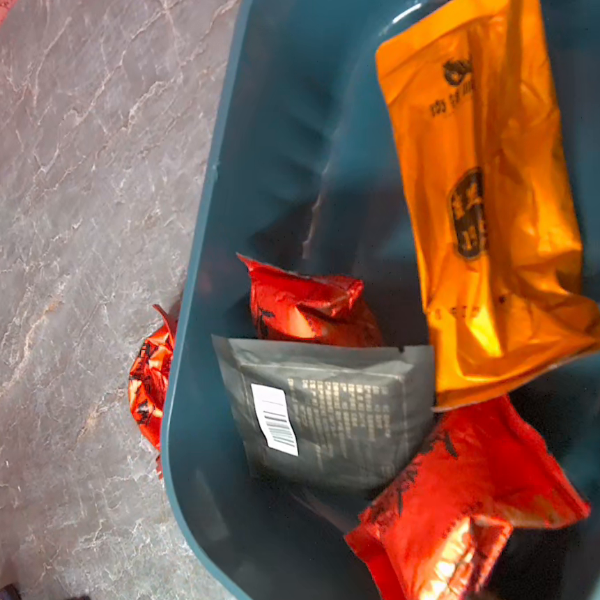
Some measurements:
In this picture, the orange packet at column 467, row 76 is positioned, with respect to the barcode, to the right.
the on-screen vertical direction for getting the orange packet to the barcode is down
